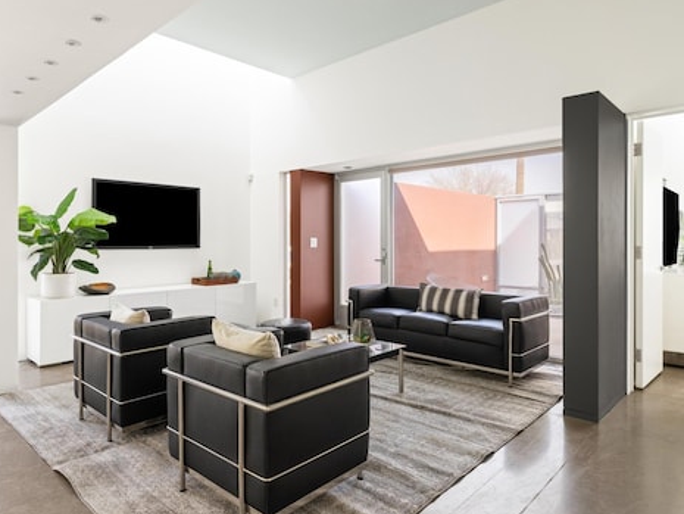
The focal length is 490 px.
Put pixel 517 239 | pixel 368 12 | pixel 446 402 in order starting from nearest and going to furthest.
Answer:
pixel 446 402, pixel 368 12, pixel 517 239

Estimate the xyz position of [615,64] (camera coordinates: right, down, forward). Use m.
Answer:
(2.25, -1.60, 4.25)

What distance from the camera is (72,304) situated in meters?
4.79

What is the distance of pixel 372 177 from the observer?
6.85 metres

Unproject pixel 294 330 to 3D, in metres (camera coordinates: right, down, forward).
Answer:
(-0.45, 0.68, 4.47)

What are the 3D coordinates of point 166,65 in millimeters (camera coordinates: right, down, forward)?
(-2344, -2557, 6246)

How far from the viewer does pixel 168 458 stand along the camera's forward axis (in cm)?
279

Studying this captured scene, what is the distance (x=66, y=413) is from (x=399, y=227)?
4504 millimetres

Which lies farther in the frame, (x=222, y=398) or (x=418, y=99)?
(x=418, y=99)

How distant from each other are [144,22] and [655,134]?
14.7ft

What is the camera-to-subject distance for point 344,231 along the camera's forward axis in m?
7.32

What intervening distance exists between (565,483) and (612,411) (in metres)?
1.43

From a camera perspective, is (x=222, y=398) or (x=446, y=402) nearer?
(x=222, y=398)

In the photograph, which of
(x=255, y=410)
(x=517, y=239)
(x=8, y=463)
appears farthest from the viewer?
(x=517, y=239)

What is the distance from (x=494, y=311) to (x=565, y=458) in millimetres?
2100

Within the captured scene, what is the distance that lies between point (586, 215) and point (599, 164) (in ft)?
1.20

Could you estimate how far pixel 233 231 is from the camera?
23.6ft

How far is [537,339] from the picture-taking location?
15.4 ft

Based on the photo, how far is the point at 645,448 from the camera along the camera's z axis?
3.22m

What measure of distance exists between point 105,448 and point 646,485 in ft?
10.0

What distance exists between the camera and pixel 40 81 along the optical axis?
2969 mm

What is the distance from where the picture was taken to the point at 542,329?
478cm

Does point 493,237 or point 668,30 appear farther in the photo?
point 493,237
